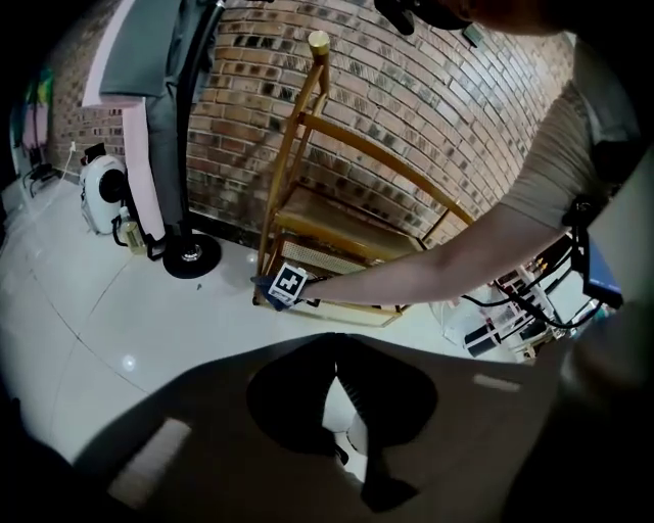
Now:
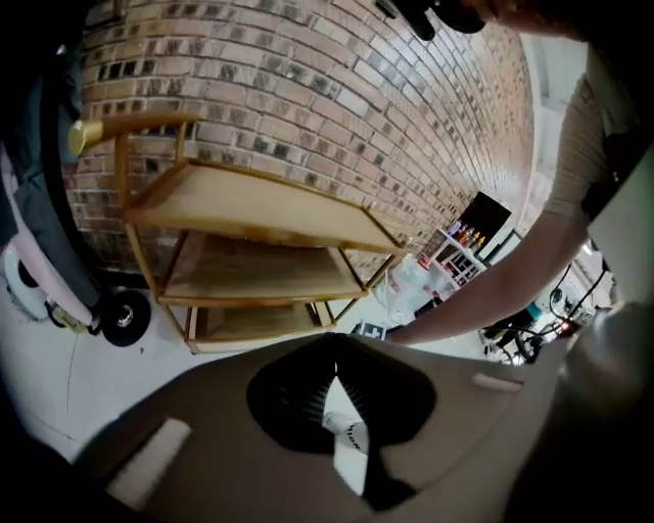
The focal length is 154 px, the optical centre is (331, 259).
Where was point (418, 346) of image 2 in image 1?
hidden
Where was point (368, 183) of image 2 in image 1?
[452, 184]
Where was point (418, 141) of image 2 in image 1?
[495, 155]
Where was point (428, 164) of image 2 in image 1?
[502, 178]
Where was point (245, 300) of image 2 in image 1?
[352, 244]
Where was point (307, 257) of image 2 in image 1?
[392, 237]
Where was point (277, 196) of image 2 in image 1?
hidden
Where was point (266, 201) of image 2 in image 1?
hidden
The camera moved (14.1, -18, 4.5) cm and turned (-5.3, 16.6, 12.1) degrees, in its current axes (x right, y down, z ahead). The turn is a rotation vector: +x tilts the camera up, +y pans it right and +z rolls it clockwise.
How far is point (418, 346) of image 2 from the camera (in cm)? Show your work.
In image 1: hidden, so can't triangulate
Estimated depth ≈ 110.2 cm
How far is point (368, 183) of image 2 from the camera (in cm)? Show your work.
In image 1: (452, 184)
Lens distortion: too large to triangulate
Estimated depth ≈ 63.6 cm
